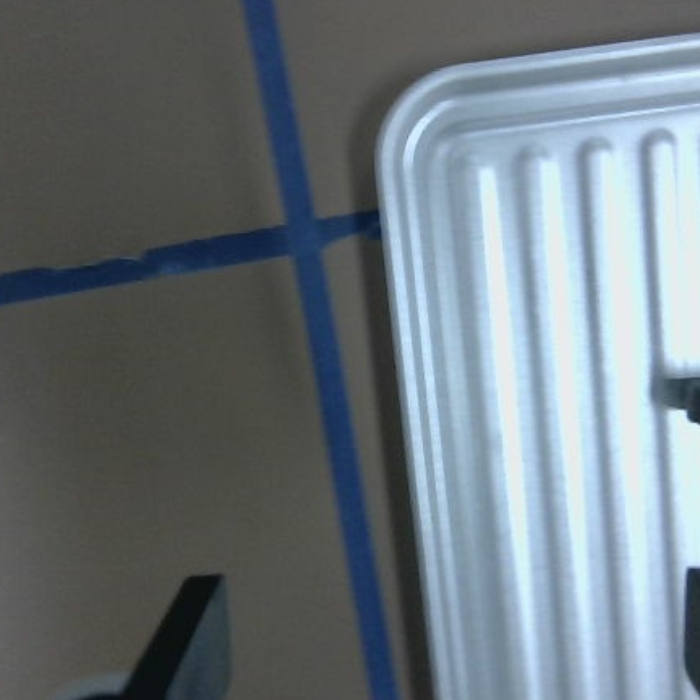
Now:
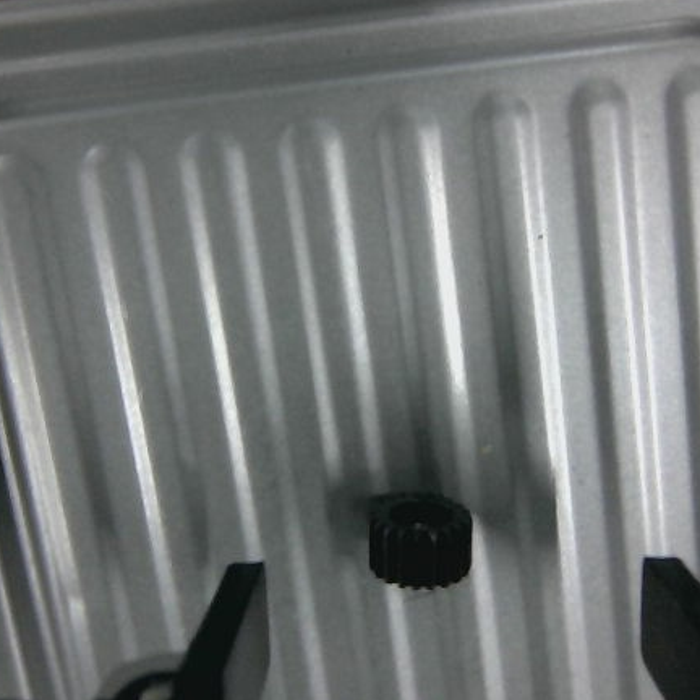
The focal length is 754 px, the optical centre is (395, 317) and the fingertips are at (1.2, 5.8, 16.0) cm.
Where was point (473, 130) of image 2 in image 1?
out of view
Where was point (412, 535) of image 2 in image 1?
out of view
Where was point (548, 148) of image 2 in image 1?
out of view
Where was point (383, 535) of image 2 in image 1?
out of view
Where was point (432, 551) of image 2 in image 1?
out of view
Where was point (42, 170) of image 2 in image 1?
[485, 163]
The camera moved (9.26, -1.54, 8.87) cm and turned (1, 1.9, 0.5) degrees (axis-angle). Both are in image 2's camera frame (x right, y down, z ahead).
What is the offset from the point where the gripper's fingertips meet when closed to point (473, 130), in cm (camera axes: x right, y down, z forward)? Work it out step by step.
In image 1: out of view, so can't triangulate
Depth by eye ≈ 15.6 cm
Right of the camera = (x - centre x) · depth / focal length = (473 - 395) · 15.6 / 754 = 1.6 cm
Down from the camera = (y - centre y) · depth / focal length = (130 - 317) · 15.6 / 754 = -3.9 cm
Offset = (right, down, depth) - fingertips = (1.6, -3.9, 15.6) - (1.2, 5.8, 16.0) = (0.4, -9.7, -0.4) cm
Is that point where the fingertips would close? no
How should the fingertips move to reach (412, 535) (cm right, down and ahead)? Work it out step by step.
In image 1: out of view, so can't triangulate
Depth by eye ≈ 15.2 cm
Right of the camera = (x - centre x) · depth / focal length = (412 - 395) · 15.2 / 754 = 0.3 cm
Down from the camera = (y - centre y) · depth / focal length = (535 - 317) · 15.2 / 754 = 4.4 cm
Offset = (right, down, depth) - fingertips = (0.3, 4.4, 15.2) - (1.2, 5.8, 16.0) = (-0.9, -1.4, -0.8) cm
Is that point where the fingertips would close? maybe
